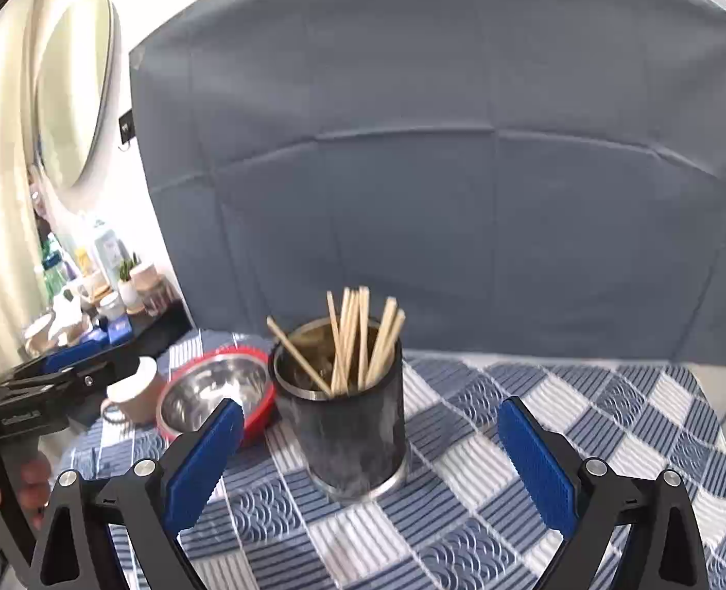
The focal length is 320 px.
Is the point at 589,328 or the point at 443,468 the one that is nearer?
the point at 443,468

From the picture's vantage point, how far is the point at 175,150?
41.9 centimetres

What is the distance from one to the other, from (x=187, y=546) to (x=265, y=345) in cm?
36.4

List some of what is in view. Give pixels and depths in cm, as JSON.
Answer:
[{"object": "pale mug", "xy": [133, 389], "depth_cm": 36.1}, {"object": "dark metal cup", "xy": [348, 423], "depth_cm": 21.6}, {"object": "grey upholstered backrest", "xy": [470, 174], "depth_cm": 32.3}]

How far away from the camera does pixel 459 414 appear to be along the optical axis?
0.359m

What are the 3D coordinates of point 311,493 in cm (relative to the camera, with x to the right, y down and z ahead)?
(-5.6, 20.9, 28.6)

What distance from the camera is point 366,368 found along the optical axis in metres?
0.275

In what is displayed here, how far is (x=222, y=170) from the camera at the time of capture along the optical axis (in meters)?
0.413

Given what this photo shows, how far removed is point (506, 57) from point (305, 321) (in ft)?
1.542

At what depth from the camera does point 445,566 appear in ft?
0.654

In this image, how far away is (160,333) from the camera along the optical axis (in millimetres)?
549

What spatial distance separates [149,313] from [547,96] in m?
0.756

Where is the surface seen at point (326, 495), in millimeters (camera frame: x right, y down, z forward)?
(-39, 210, 283)

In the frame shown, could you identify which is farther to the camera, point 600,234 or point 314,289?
point 314,289

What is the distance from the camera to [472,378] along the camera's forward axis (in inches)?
15.98

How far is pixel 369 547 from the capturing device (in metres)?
0.227

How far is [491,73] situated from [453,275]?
0.252 meters

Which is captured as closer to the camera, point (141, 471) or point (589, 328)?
point (141, 471)
